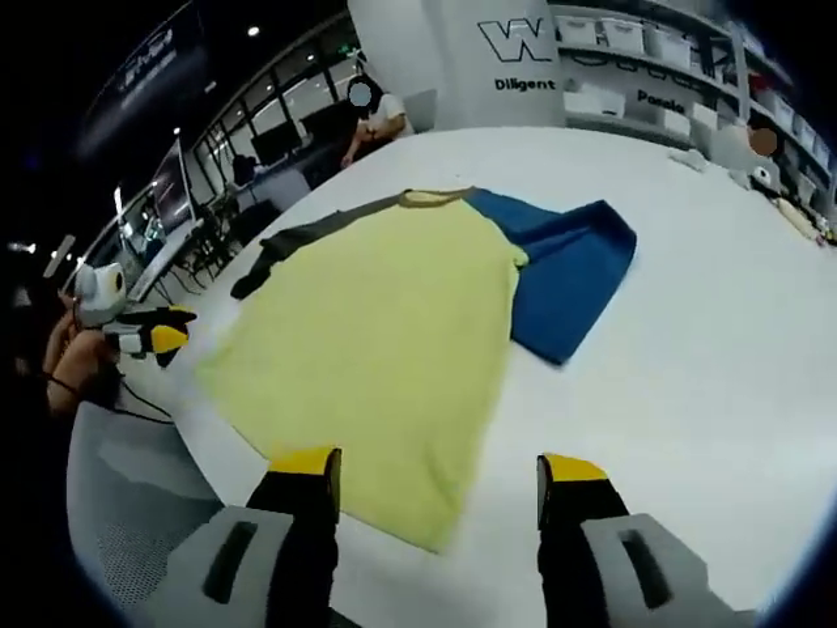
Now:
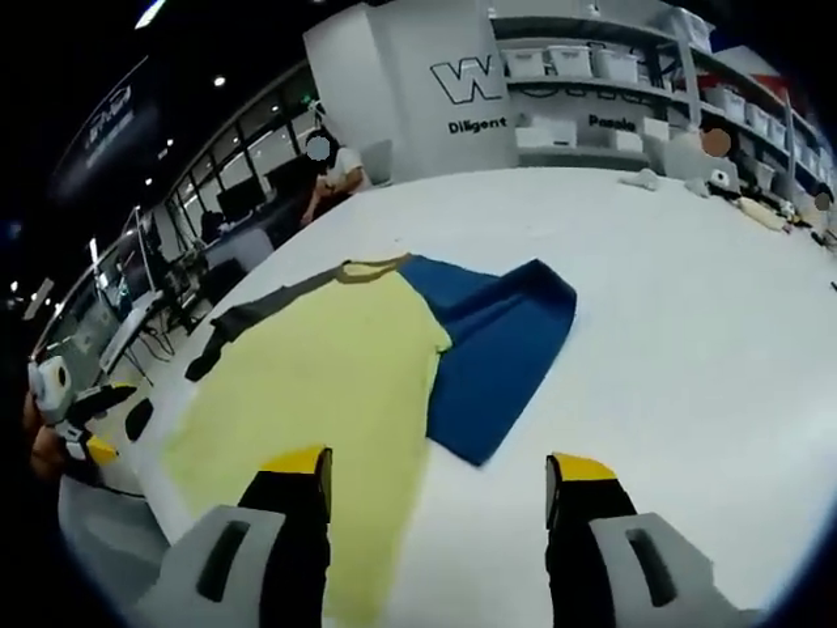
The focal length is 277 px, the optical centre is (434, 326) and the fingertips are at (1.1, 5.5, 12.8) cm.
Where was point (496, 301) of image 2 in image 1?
[565, 231]
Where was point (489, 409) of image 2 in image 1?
[566, 318]
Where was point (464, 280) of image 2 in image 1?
[531, 213]
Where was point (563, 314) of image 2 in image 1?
[624, 251]
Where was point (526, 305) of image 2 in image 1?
[592, 238]
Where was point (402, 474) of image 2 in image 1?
[483, 369]
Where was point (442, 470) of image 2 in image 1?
[524, 368]
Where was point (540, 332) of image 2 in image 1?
[606, 262]
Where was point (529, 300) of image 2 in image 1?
[594, 234]
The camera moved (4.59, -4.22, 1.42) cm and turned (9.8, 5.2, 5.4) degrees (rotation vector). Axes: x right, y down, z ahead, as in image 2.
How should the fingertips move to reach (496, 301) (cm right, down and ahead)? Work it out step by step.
Same point in image 1: (565, 231)
Lens distortion: too large to triangulate
Estimated depth ≈ 27.2 cm
Right of the camera = (x - centre x) · depth / focal length = (496 - 434) · 27.2 / 277 = 6.1 cm
Down from the camera = (y - centre y) · depth / focal length = (301 - 326) · 27.2 / 277 = -2.5 cm
Offset = (right, down, depth) - fingertips = (6.1, -2.5, 27.2) - (1.1, 5.5, 12.8) = (5.0, -8.0, 14.4) cm
Between the fingers? no
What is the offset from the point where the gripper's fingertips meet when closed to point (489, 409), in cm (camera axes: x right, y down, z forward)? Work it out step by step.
Same point in image 1: (566, 318)
Lens distortion: too large to triangulate
Estimated depth ≈ 19.9 cm
Right of the camera ≈ 4.2 cm
Down from the camera ≈ 6.3 cm
Offset = (right, down, depth) - fingertips = (4.2, 6.3, 19.9) - (1.1, 5.5, 12.8) = (3.1, 0.8, 7.1) cm
Between the fingers? no
